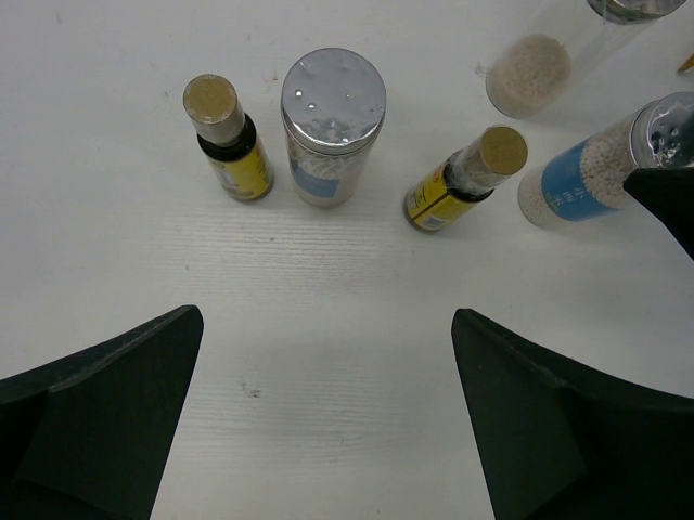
### Check: the pale blue-labelled bottle seen at (591, 172) nearer than 26 inches to camera?
Yes

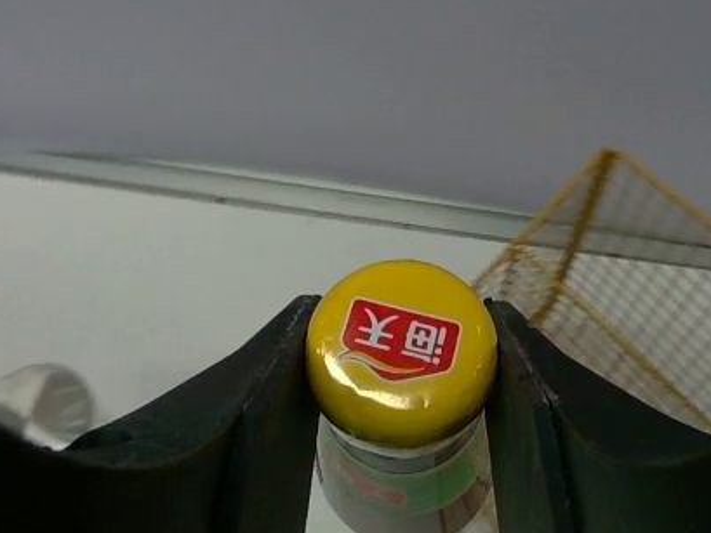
### Check: the yellow-capped bottle seen at (402, 360) nearer than 3 inches to camera?
No

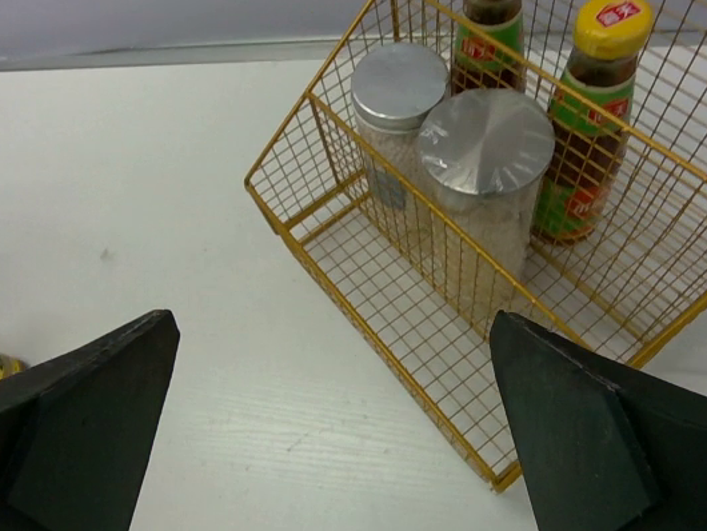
### Check: the spot at pixel (571, 199) nearer than 30 inches to camera?
Yes

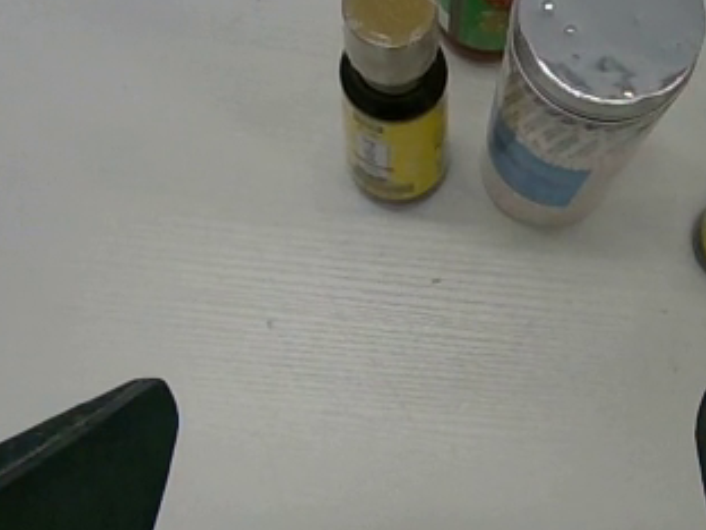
### Check: the spot at pixel (21, 377) nearer than 6.8 inches to camera?
No

